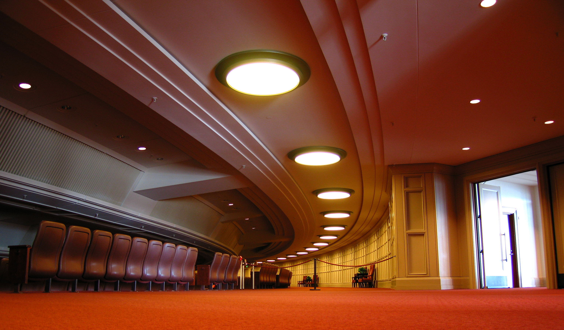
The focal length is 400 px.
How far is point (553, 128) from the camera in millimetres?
8602

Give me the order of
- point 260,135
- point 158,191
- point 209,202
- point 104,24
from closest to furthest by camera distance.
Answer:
point 104,24, point 260,135, point 158,191, point 209,202

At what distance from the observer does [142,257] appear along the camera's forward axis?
854 centimetres

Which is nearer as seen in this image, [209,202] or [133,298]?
[133,298]

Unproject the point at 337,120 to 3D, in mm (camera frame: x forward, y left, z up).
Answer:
(8555, -1183, 945)

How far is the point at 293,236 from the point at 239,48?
1833 cm

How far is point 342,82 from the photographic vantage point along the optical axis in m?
6.62

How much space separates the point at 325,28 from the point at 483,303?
3.70 meters

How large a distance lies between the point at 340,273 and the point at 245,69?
25807mm

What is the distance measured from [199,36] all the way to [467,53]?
12.6 ft

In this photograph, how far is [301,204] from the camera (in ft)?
52.1

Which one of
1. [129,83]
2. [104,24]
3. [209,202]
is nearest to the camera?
[104,24]

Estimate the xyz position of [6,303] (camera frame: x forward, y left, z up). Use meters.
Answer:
(3.38, 2.31, -1.16)

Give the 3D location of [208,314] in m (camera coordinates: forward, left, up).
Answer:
(2.58, 0.47, -0.96)

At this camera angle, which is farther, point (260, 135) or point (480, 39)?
point (260, 135)

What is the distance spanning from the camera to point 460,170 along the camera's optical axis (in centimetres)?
1145

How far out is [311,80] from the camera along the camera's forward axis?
271 inches

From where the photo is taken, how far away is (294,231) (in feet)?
68.4

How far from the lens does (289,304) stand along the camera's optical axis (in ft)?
12.4

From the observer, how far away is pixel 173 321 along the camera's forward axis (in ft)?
7.00

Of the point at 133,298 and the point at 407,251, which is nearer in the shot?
the point at 133,298

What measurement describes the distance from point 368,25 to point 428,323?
4.03 m

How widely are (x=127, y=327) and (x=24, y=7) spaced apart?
4.68m
